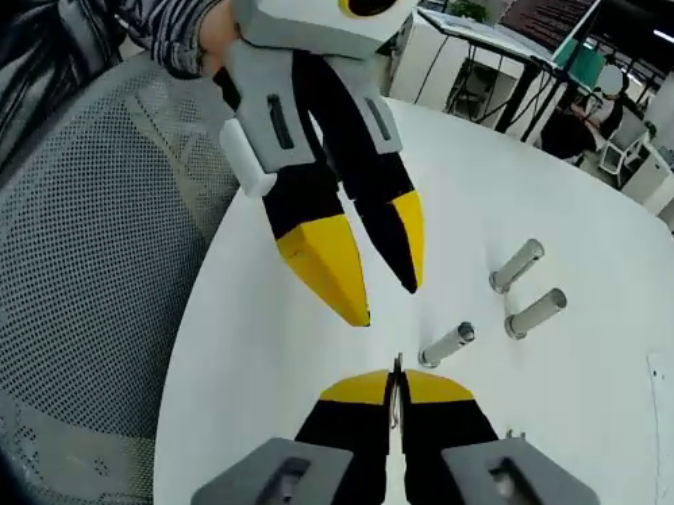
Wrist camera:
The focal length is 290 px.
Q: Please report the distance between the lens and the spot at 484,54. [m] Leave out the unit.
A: 1.311
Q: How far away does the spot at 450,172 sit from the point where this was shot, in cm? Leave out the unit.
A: 34.7
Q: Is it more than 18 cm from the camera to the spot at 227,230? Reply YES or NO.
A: YES
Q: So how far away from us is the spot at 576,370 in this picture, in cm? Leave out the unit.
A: 19.9
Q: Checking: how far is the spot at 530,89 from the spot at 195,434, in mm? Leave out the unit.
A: 2198
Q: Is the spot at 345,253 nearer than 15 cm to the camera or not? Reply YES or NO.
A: YES
